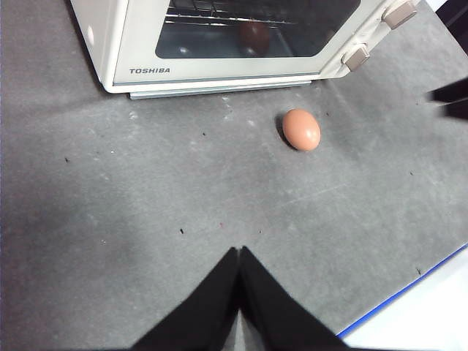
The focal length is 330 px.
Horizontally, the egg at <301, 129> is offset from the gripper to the right.
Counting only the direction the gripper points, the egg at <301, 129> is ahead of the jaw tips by 31.3 centimeters.
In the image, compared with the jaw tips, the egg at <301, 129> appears higher.
